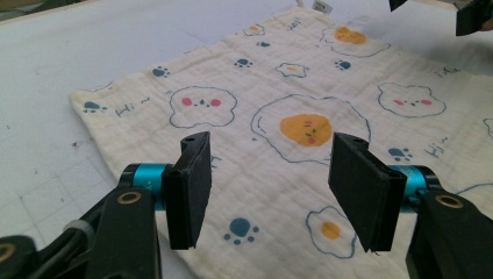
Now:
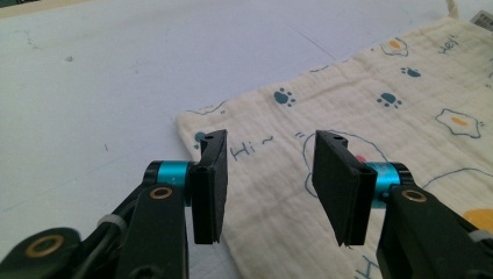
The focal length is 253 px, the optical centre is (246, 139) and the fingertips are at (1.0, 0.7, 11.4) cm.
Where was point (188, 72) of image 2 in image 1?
[83, 66]
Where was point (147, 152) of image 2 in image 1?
[45, 125]
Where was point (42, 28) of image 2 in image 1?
out of view
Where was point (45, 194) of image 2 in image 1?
out of view
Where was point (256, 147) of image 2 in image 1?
[135, 105]
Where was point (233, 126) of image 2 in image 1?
[118, 96]
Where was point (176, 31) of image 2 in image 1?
[75, 41]
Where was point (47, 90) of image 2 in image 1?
out of view
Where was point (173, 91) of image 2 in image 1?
[69, 80]
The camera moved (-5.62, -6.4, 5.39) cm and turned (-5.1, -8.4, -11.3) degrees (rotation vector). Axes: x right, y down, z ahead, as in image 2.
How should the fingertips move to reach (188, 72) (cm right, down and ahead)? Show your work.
Match in image 1: (83, 66)
Lens distortion: small
With the camera's turn undone = (83, 66) rotated by (5.1, 8.4, 11.3) degrees = (145, 21)
Disparity in y = 21 - 72 = -51 px
Pixels from centre = 21 - 139 = -118 px
Depth = (focal length * move down - pixels from centre * move ahead) / disparity = (253 * (-6.4) - (-118) * 5.39) / (-51) = (-1619.2 - (-636.02)) / (-51) = -983.18 / (-51) = 19.3 cm
Right of the camera = (x - centre x) * depth / focal length = (188 - 246) * 19.3 / 253 = -4.4 cm
Down from the camera = (y - centre y) * depth / focal length = (72 - 139) * 19.3 / 253 = -5.1 cm
Offset = (right, down, depth) - fingertips = (-4.4, -5.1, 19.3) - (1.0, 0.7, 11.4) = (-5.4, -5.8, 7.9) cm
Is that point where the fingertips would close? no
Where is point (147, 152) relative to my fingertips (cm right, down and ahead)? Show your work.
Match in image 1: (45, 125)
Lens distortion: small
With the camera's turn undone = (45, 125) rotated by (5.1, 8.4, 11.3) degrees = (105, 72)
Disparity in y = 72 - 152 = -80 px
Pixels from centre = 72 - 139 = -67 px
Depth = (focal length * move down - pixels from centre * move ahead) / disparity = (253 * (-6.4) - (-67) * 5.39) / (-80) = (-1619.2 - (-361.13)) / (-80) = -1258.07 / (-80) = 15.7 cm
Right of the camera = (x - centre x) * depth / focal length = (147 - 246) * 15.7 / 253 = -6.1 cm
Down from the camera = (y - centre y) * depth / focal length = (152 - 139) * 15.7 / 253 = 0.8 cm
Offset = (right, down, depth) - fingertips = (-6.1, 0.8, 15.7) - (1.0, 0.7, 11.4) = (-7.1, 0.1, 4.3) cm
Is that point where the fingertips would close? no
